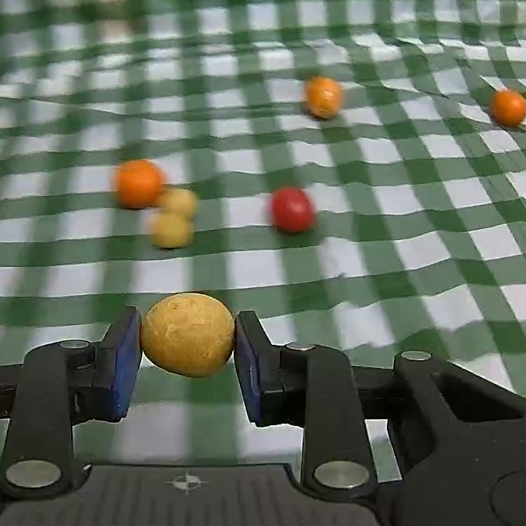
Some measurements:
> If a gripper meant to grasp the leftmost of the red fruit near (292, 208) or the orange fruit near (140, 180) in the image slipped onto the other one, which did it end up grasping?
the red fruit
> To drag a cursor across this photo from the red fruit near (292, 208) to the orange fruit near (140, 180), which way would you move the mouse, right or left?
left
